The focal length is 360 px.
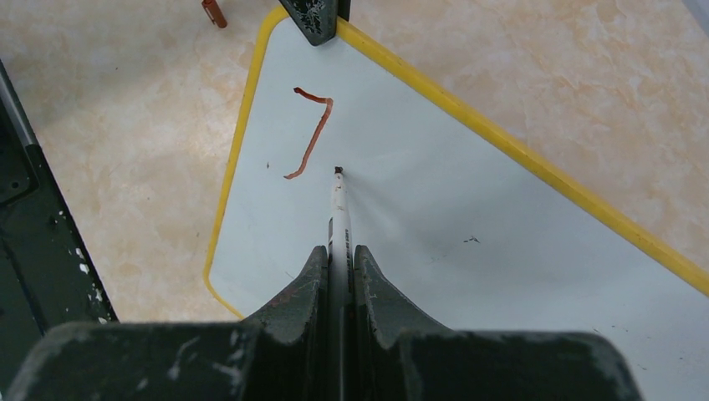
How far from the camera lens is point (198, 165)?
38.0 centimetres

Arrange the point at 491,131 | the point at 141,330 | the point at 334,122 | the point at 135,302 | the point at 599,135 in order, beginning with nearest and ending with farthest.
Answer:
the point at 141,330 < the point at 491,131 < the point at 334,122 < the point at 135,302 < the point at 599,135

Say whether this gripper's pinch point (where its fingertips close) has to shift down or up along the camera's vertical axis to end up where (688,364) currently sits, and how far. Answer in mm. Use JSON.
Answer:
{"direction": "down", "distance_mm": 55}

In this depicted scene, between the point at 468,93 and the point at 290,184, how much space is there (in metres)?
0.263

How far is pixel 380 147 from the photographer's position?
170 mm

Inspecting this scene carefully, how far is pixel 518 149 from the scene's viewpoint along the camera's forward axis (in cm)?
14.2

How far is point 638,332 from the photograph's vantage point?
0.169m

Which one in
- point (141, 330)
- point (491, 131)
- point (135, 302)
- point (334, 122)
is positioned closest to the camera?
point (141, 330)

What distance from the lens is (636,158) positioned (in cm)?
38.2

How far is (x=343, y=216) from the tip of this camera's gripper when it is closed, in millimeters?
16

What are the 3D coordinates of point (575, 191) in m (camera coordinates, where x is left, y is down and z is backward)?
(-0.088, -0.005, -0.143)

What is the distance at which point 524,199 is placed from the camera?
0.502 feet

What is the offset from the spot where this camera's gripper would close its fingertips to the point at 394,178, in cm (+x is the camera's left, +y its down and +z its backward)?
(-2.3, -3.3, -2.7)

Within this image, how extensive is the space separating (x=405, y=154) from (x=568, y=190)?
6.8 centimetres

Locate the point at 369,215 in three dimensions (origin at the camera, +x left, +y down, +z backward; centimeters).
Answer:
(-0.8, 0.6, -19.7)

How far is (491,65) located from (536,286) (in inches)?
11.57

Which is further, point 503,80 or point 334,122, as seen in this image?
point 503,80

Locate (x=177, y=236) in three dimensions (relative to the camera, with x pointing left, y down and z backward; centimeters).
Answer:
(18.3, 3.4, -37.0)

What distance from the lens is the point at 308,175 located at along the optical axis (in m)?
0.201

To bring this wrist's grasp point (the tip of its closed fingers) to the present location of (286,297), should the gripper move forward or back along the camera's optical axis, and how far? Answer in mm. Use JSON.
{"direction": "back", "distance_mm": 59}

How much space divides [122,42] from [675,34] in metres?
0.619

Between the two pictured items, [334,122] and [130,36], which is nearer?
[334,122]

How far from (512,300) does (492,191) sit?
70mm

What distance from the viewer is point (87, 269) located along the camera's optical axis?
364 millimetres

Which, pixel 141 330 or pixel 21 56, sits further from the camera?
pixel 21 56

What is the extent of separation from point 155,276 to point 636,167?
516 millimetres

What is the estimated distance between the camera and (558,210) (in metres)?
0.151
